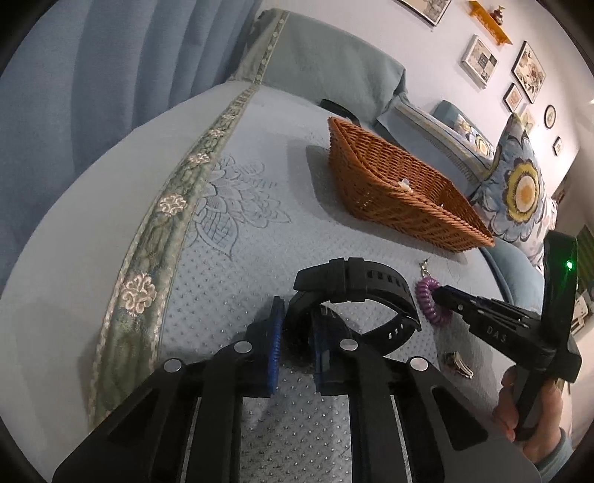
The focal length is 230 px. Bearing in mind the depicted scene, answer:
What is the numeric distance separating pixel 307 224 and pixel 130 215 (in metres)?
0.156

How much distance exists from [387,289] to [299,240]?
10.2 centimetres

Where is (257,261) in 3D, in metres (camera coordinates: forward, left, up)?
(0.160, 0.028, -0.011)

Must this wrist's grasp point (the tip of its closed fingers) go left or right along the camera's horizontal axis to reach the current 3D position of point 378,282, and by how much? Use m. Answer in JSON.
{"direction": "right", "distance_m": 0.038}

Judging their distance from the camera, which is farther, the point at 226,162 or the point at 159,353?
the point at 226,162

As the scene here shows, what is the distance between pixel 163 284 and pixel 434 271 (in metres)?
0.276

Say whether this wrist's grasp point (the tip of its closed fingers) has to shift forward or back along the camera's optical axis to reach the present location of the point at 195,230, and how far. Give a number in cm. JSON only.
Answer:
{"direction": "forward", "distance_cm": 2.8}

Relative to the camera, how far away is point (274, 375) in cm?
6.8

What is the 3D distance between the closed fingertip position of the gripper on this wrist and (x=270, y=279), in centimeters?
3.2

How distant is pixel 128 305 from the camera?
103 millimetres

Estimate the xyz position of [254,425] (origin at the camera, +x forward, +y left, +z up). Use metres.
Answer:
(0.087, 0.022, -0.091)

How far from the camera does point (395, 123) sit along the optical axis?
35.32 inches

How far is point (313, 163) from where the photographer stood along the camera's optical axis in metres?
0.306

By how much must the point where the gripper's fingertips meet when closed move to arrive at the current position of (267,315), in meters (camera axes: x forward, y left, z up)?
(0.004, 0.018, -0.008)

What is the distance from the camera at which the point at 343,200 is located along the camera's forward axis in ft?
0.843

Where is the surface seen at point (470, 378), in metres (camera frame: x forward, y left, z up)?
(0.149, -0.173, -0.132)

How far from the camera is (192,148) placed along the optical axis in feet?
0.780

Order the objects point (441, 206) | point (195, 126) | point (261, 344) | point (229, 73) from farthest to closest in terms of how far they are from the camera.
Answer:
point (229, 73)
point (441, 206)
point (195, 126)
point (261, 344)

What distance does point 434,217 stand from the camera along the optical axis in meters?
0.209

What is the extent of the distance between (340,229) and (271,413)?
17.3cm

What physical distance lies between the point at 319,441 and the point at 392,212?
21.8 cm

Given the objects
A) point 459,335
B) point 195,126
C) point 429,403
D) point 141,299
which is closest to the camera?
point 429,403

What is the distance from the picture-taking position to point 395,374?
64 mm

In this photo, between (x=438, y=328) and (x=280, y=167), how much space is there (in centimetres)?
24.9

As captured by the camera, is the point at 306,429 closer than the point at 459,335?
Yes

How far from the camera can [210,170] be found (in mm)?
216

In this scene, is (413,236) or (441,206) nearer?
(413,236)
